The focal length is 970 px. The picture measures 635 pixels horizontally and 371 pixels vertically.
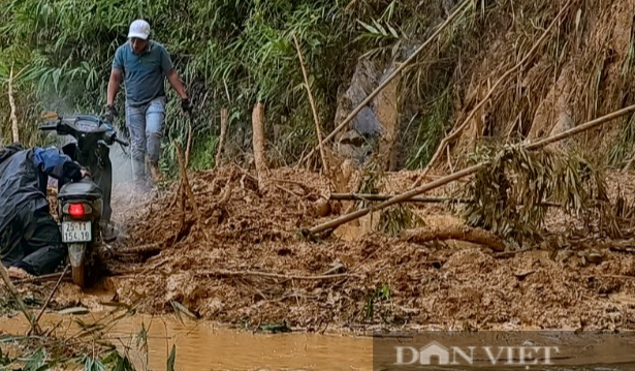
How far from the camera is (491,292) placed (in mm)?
5390

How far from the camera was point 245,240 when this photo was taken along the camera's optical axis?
22.2 feet

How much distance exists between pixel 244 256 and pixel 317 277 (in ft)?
2.64

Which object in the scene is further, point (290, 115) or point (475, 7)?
point (290, 115)

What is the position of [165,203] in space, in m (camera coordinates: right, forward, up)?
(-1.17, 7.43, -0.14)

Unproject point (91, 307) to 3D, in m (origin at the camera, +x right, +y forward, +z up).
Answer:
(-1.33, 5.69, -0.72)

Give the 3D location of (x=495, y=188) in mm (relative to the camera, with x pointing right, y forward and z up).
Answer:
(1079, 6027, -17)

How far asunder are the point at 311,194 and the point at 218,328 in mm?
2349

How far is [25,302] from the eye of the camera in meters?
5.62

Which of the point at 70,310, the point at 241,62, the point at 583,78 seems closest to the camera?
the point at 70,310

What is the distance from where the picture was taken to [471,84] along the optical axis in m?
9.79

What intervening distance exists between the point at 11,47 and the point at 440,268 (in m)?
10.8

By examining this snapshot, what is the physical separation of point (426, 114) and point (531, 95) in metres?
1.52

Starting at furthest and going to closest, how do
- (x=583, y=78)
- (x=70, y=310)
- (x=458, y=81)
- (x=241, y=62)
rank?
(x=241, y=62) > (x=458, y=81) > (x=583, y=78) > (x=70, y=310)

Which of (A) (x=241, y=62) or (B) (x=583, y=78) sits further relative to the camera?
(A) (x=241, y=62)

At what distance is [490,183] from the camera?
603cm

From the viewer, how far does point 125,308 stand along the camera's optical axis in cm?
559

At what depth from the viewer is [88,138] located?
21.7 feet

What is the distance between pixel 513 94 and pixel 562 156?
121 inches

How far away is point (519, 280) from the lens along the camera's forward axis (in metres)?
5.58

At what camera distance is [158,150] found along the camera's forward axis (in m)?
9.57

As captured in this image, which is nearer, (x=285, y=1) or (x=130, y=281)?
(x=130, y=281)

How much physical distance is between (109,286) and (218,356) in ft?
6.02
